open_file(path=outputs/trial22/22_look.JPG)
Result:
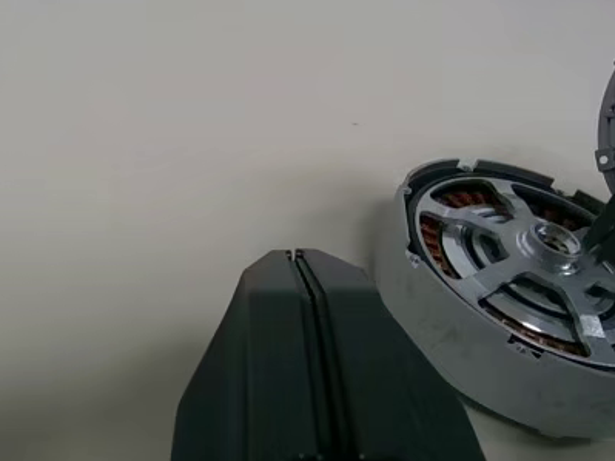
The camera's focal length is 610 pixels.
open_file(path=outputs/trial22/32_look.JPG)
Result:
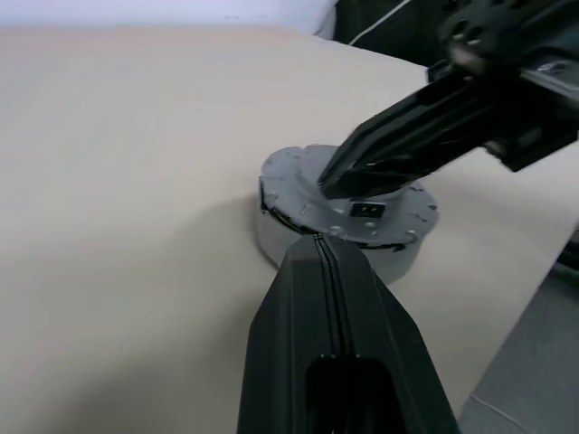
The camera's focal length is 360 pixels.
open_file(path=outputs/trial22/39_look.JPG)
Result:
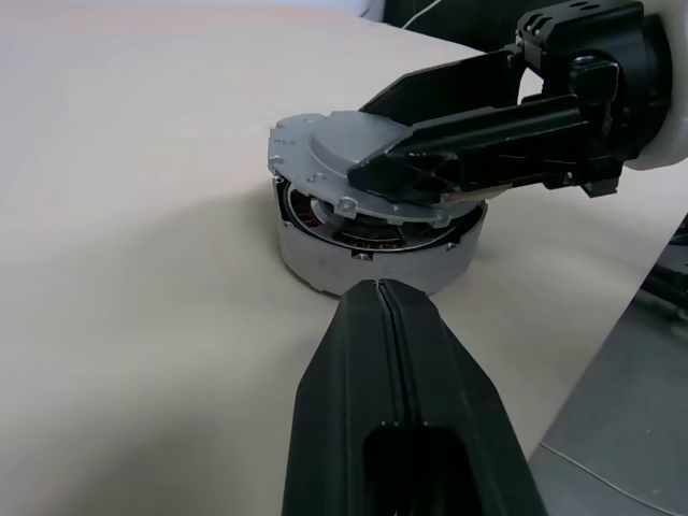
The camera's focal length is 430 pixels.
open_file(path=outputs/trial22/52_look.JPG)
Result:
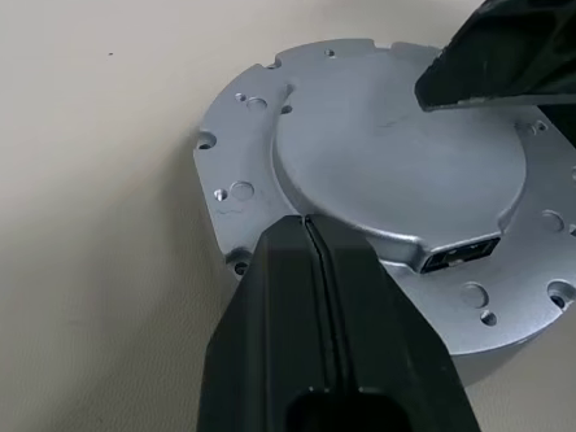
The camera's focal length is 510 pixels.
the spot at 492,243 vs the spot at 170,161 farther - The spot at 170,161
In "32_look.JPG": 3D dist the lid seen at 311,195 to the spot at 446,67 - 7.7 cm
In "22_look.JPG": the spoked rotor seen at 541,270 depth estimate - 17.3 cm
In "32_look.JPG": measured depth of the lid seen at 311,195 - 16.8 cm
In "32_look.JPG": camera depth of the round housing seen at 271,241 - 17.4 cm
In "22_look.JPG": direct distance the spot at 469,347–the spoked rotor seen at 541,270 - 3.2 cm
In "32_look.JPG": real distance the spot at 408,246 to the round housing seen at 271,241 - 6.3 cm
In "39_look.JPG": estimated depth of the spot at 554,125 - 12.0 cm
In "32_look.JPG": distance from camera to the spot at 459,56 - 12.8 cm
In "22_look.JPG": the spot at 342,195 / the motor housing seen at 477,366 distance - 8.3 cm
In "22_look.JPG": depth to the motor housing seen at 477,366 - 16.0 cm
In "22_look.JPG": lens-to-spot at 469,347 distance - 16.0 cm
